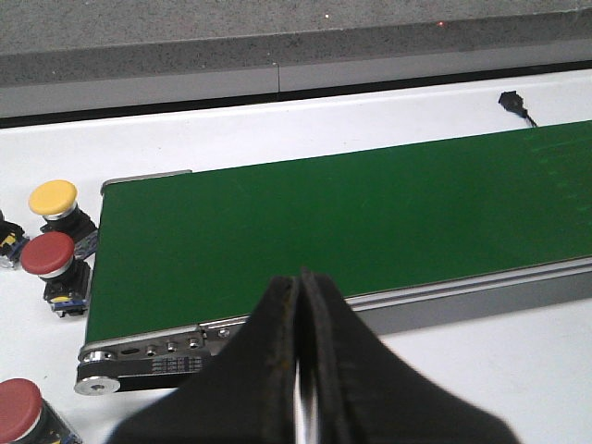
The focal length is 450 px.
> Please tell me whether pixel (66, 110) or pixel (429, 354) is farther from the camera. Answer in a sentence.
Of pixel (66, 110) and pixel (429, 354), the one with the larger depth is pixel (66, 110).
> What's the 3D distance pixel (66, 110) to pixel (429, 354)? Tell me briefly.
Pixel (429, 354) lies at a distance from pixel (66, 110) of about 19.7in.
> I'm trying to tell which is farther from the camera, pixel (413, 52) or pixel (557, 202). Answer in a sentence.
In terms of distance to the camera, between pixel (413, 52) and pixel (557, 202) the larger belongs to pixel (413, 52).
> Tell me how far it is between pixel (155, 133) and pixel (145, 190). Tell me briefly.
A string stretched from pixel (155, 133) to pixel (145, 190) would measure 6.9in.
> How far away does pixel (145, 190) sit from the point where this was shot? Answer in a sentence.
Seen from the camera, pixel (145, 190) lies at a depth of 15.6in.
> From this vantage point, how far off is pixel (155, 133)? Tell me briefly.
Pixel (155, 133) sits 21.7in from the camera.
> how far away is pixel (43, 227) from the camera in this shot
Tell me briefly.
Along the camera's viewing axis, pixel (43, 227) is 15.9in out.
